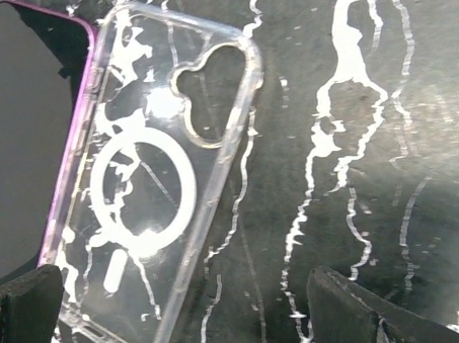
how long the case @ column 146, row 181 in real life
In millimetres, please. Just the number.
159
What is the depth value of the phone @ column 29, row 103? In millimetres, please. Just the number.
220
